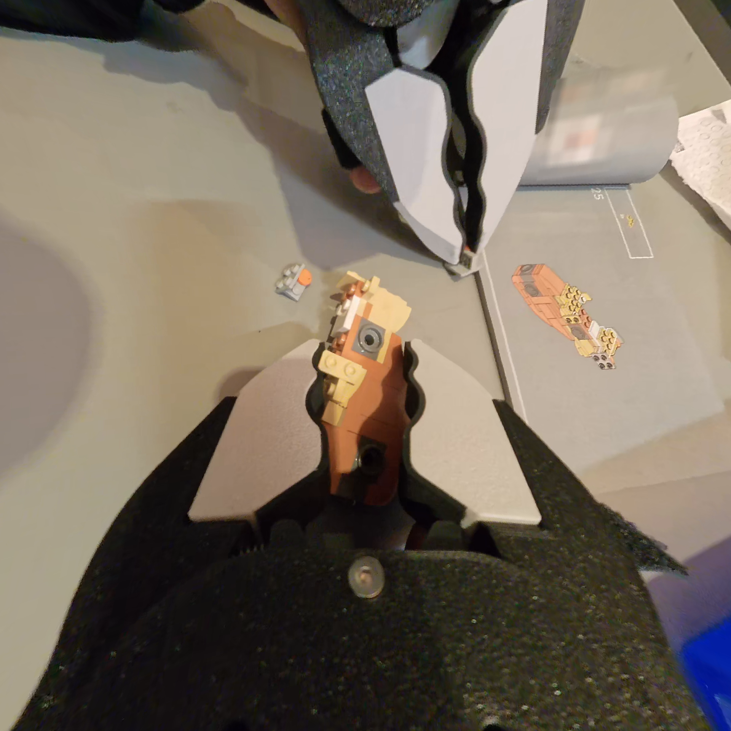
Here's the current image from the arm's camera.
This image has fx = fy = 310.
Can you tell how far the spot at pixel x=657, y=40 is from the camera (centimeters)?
27.1 centimeters

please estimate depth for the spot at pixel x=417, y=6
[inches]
3.6 inches

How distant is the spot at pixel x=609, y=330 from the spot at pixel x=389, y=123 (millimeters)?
163 millimeters

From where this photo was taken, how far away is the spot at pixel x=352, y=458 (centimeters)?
11.8 centimeters

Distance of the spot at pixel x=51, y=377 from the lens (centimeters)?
13.7 centimeters

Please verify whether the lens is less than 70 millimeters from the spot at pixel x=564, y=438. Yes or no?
No

